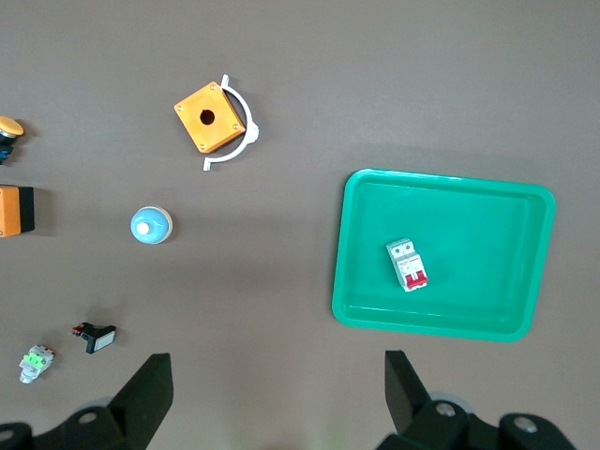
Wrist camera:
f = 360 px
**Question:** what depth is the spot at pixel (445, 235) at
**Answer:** around 59.9 cm

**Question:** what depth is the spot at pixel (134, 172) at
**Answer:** around 60.4 cm

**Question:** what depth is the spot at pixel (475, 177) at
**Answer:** around 58.2 cm

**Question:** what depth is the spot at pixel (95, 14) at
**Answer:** around 56.6 cm

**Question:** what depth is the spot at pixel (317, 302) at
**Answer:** around 62.8 cm

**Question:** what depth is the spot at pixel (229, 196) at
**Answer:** around 60.5 cm

